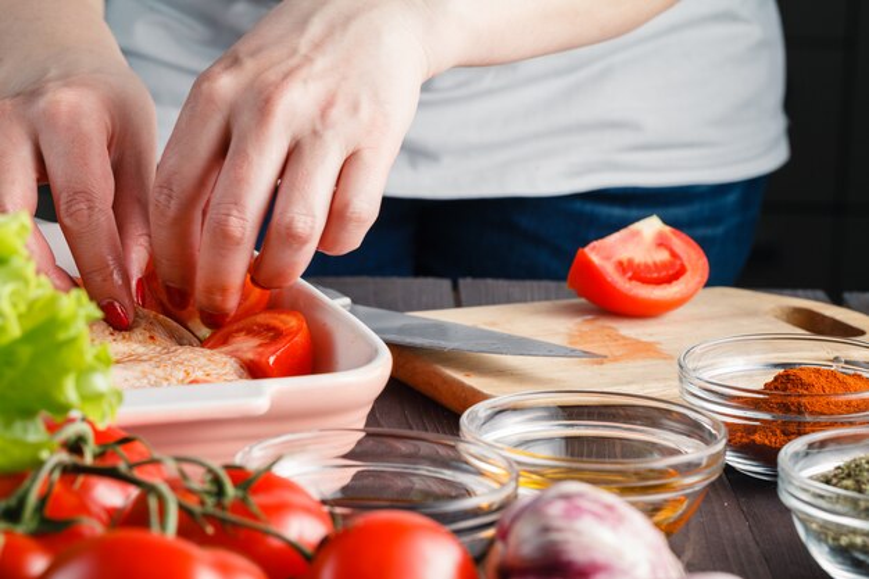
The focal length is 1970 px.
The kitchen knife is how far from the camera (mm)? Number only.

1333

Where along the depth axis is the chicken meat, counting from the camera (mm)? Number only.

1094

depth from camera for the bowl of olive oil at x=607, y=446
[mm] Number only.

1064

